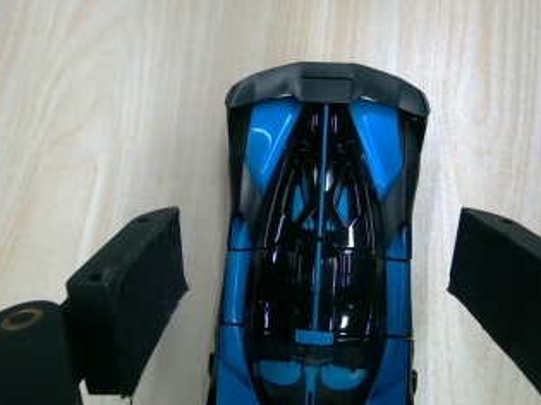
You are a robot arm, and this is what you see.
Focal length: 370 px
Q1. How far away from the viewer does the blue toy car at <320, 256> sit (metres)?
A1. Roughly 0.118 m.

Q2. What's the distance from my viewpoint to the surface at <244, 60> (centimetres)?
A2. 16.6 cm.

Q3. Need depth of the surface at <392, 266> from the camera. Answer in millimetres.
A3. Roughly 120 mm.

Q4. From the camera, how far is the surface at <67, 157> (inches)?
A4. Maybe 6.5 in.

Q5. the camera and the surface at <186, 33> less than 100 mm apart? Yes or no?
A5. No.

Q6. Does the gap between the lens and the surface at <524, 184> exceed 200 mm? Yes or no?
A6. No.

